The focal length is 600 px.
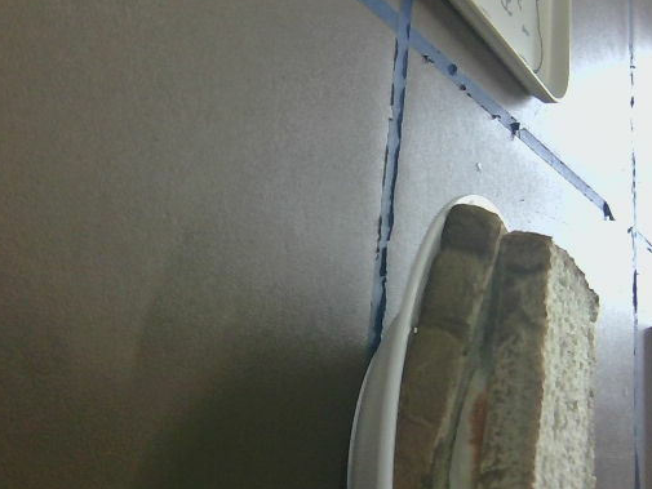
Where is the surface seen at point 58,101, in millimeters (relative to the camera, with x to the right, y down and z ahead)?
(-66, -36, 150)

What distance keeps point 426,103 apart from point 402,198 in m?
0.054

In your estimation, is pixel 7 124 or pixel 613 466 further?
pixel 613 466

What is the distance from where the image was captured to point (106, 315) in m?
0.156

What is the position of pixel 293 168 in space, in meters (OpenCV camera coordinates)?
(-0.011, -0.027, 0.212)

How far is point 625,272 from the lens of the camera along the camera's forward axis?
0.530 m

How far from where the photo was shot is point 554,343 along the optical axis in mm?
203

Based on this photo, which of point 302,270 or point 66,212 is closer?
point 66,212

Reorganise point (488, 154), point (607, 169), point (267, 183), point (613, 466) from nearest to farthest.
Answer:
point (267, 183)
point (488, 154)
point (613, 466)
point (607, 169)

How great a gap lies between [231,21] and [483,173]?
180 mm

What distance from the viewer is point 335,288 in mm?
226

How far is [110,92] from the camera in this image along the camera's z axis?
16.0 centimetres

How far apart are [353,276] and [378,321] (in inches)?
0.98

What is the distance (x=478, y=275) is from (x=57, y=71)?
0.473 feet

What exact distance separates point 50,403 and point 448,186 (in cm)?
20.9

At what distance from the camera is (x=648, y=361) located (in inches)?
22.58

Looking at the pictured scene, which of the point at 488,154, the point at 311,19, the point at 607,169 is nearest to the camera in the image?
the point at 311,19

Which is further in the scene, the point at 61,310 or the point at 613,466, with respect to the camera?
the point at 613,466

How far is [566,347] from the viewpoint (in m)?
0.212

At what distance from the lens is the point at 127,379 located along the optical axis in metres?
0.160

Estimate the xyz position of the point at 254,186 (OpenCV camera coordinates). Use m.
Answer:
(-0.023, -0.019, 0.198)

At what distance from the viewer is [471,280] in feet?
0.682

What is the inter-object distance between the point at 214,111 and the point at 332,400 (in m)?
0.111
